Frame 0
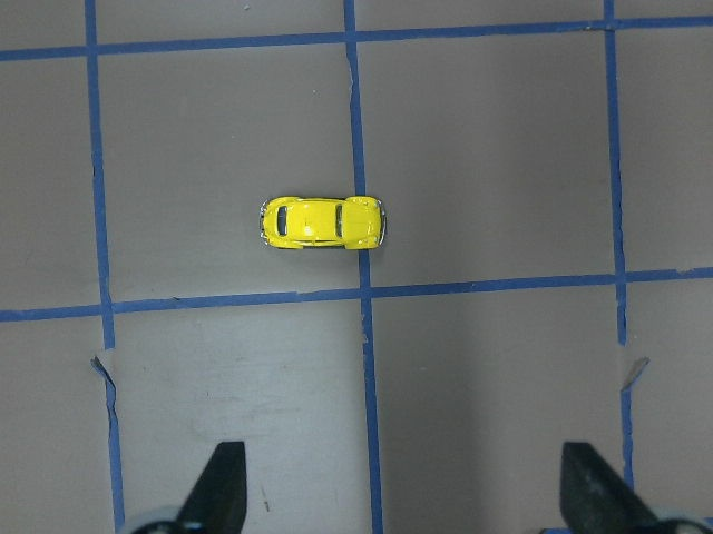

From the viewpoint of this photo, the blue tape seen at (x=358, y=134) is 48 cm away.
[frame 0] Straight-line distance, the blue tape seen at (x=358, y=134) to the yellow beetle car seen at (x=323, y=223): 10 cm.
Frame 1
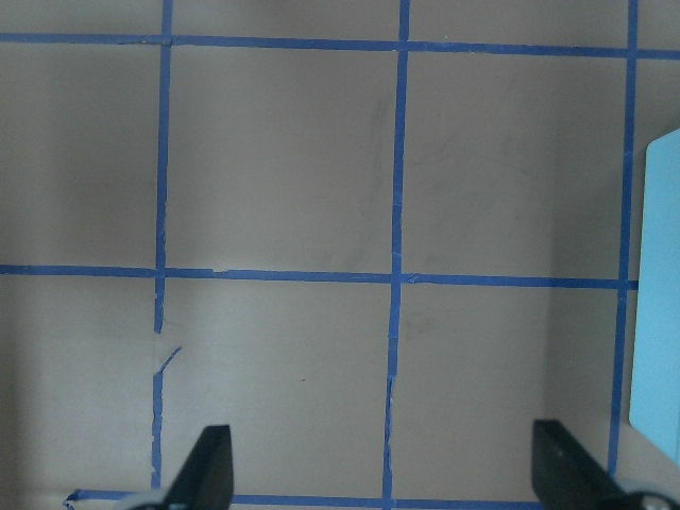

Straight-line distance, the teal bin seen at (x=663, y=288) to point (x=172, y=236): 49 cm.
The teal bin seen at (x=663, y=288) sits 47 cm from the camera.
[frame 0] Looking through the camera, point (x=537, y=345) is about 48 cm away.
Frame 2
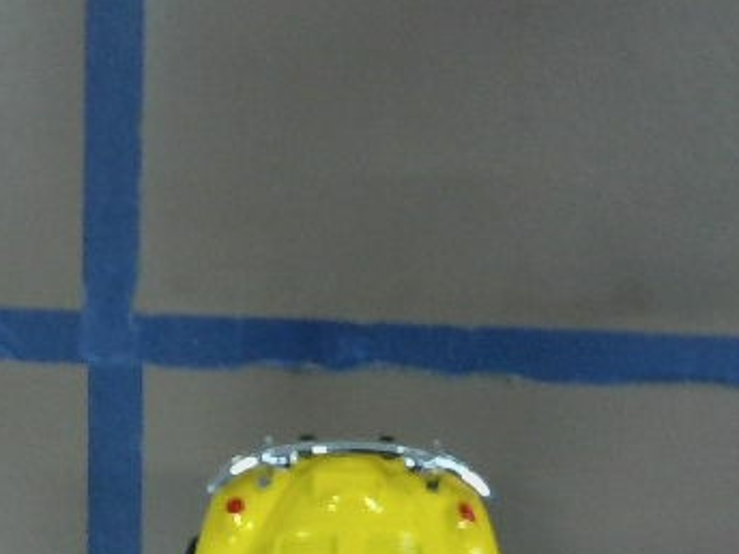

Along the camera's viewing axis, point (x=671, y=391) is 18 cm out.
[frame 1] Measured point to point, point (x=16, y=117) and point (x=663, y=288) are 67 cm apart.
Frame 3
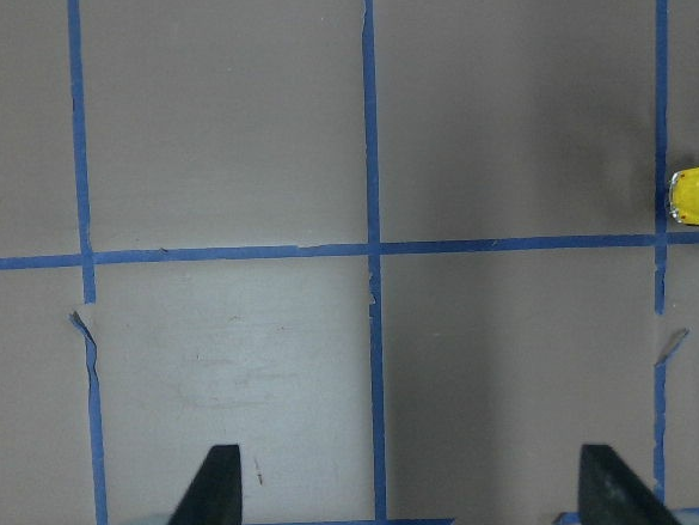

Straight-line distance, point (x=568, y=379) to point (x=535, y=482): 9 cm.
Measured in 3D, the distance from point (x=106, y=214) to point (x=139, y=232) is 3 cm.
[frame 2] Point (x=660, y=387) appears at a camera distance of 18 cm.
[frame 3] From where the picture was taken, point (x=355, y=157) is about 46 cm away.
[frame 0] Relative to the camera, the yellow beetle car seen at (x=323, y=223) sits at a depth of 45 cm.
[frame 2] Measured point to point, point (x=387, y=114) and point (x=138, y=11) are 5 cm apart.
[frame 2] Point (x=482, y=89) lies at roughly 18 cm from the camera.
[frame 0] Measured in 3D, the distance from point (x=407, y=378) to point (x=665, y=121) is 34 cm.
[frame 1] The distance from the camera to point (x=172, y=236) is 51 cm.
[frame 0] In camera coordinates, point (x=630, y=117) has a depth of 48 cm.
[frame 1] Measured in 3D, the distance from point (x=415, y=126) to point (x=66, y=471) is 52 cm.
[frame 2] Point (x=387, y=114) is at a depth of 17 cm.
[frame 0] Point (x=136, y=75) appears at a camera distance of 47 cm.
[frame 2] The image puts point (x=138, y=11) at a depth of 17 cm.
